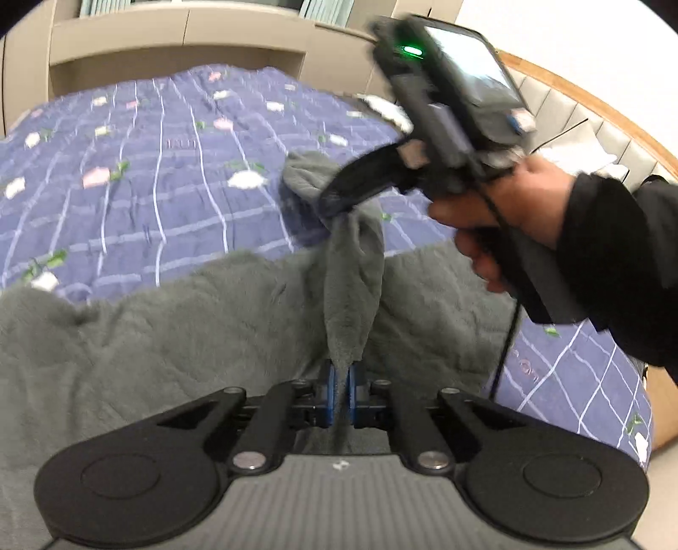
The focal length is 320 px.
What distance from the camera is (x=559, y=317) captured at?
14.9 centimetres

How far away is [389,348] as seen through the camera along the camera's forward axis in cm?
23.1

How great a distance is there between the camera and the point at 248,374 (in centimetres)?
18.1

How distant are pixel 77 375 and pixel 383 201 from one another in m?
0.39

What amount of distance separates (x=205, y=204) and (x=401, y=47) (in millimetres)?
275

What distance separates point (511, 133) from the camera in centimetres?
12.4

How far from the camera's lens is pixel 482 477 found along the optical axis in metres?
0.05

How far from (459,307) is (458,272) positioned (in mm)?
49

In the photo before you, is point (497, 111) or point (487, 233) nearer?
point (497, 111)

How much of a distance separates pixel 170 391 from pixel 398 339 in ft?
0.54

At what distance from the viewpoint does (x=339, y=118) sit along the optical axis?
26.07 inches

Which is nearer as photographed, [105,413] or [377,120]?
[105,413]

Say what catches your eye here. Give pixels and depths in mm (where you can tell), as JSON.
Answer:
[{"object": "grey fleece pants", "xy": [170, 339], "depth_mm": 170}, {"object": "bed", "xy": [148, 169], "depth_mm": 343}, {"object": "dark sleeve", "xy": [615, 254]}]

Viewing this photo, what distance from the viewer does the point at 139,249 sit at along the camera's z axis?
0.814 ft

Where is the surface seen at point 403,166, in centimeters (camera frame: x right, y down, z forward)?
(3.3, -6.8, 15.8)

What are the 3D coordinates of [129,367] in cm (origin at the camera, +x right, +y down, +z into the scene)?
(-12.4, 4.3, 14.9)

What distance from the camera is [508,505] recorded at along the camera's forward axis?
0.135 ft

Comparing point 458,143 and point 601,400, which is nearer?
point 458,143
